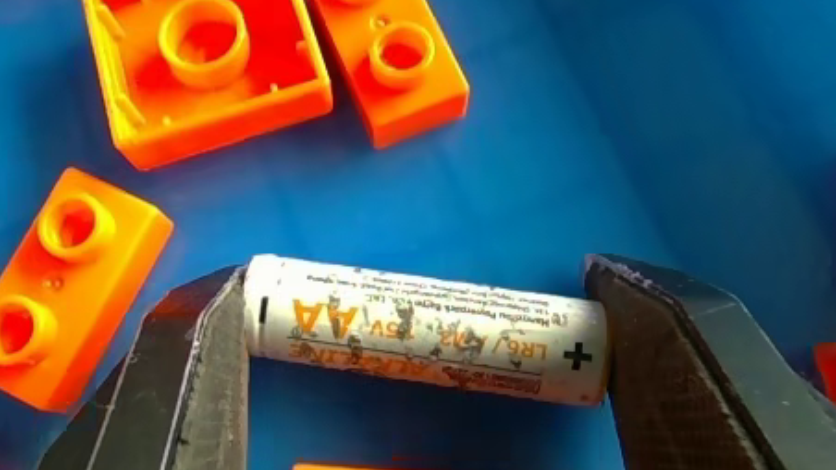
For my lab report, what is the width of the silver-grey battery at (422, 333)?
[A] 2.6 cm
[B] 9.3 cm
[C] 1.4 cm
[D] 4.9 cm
[C] 1.4 cm
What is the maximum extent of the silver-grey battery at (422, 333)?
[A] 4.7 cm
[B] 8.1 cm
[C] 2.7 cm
[A] 4.7 cm
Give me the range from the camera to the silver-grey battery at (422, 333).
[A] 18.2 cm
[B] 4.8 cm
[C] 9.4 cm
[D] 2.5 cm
[C] 9.4 cm
